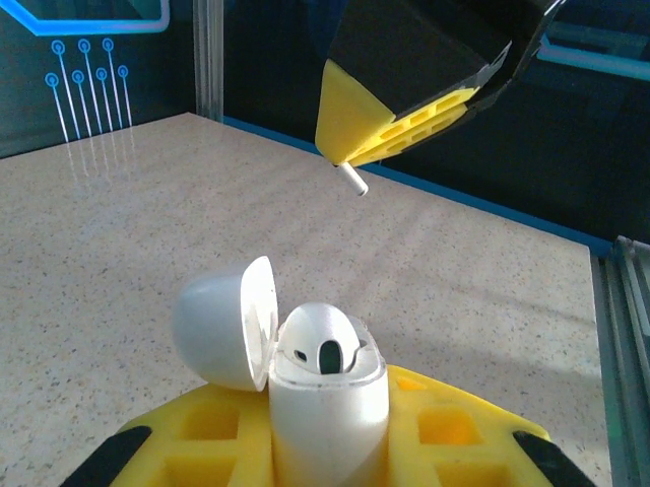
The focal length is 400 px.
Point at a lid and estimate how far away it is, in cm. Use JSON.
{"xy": [224, 324], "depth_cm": 6.0}
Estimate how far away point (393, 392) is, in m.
0.073
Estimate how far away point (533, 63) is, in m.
0.512
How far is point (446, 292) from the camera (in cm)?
39.6
